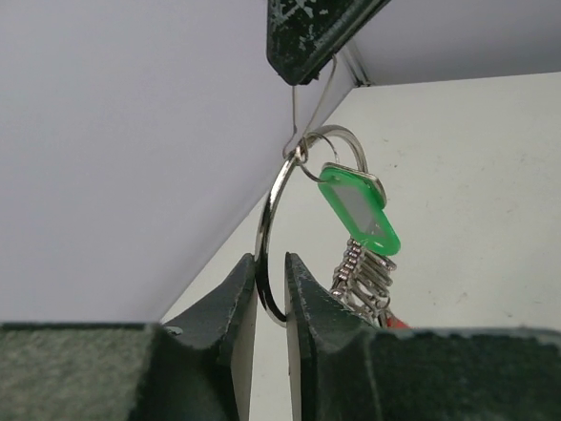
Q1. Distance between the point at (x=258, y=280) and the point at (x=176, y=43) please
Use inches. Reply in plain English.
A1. The point at (x=176, y=43) lies at a distance from the point at (x=258, y=280) of about 25.5 in.

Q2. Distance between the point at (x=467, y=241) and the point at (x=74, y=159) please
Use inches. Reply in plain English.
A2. The point at (x=74, y=159) lies at a distance from the point at (x=467, y=241) of about 23.7 in.

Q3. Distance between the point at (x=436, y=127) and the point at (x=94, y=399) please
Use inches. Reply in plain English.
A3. The point at (x=94, y=399) lies at a distance from the point at (x=436, y=127) of about 27.4 in.

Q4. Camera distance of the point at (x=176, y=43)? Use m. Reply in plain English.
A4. The distance between the lens and the point at (x=176, y=43) is 0.668 m.

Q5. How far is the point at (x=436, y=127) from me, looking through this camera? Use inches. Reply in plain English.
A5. From the viewpoint of this photo, the point at (x=436, y=127) is 25.4 in away.

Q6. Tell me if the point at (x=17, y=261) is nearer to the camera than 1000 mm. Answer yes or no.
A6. yes

